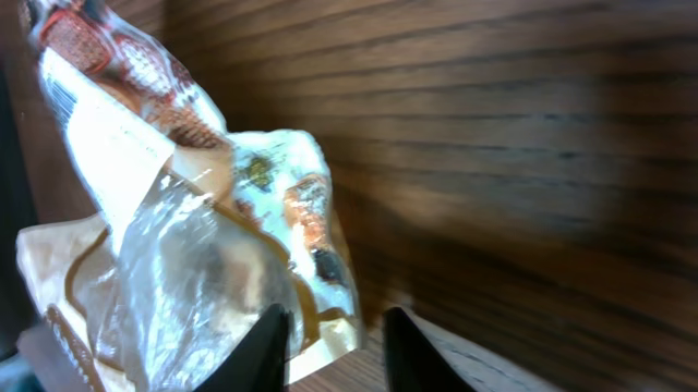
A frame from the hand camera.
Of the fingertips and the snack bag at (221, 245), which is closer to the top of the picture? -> the snack bag at (221, 245)
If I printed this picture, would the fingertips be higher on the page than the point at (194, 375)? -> yes
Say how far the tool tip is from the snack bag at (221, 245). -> 4.1 cm
